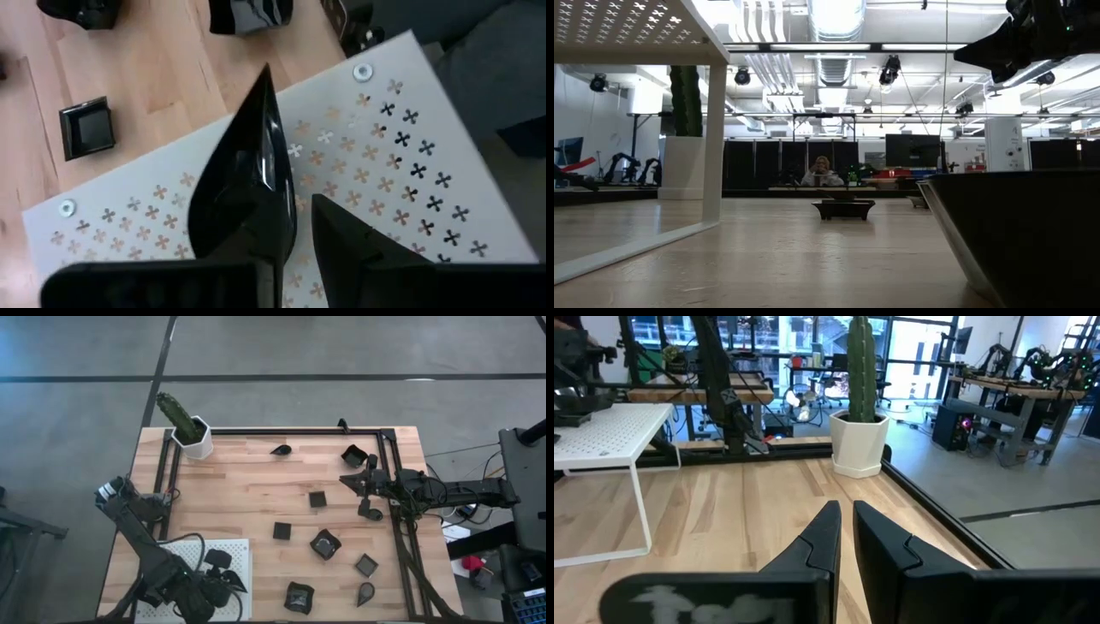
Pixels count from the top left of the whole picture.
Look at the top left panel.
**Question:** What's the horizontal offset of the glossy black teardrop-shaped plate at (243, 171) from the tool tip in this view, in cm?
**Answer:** left: 2.4

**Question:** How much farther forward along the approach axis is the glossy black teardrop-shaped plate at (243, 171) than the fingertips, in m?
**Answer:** 0.016

